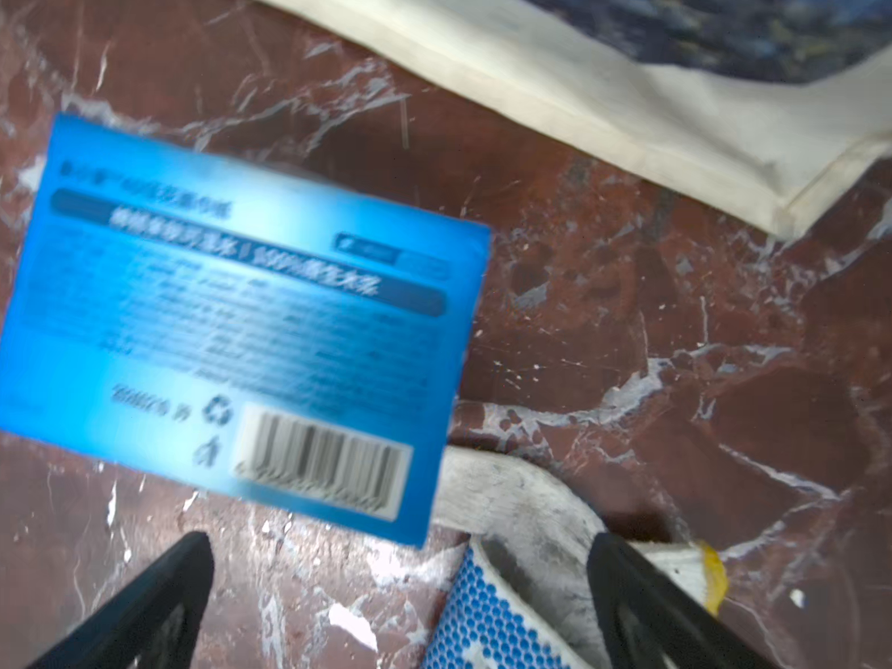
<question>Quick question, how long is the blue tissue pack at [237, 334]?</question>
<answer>~12.9 centimetres</answer>
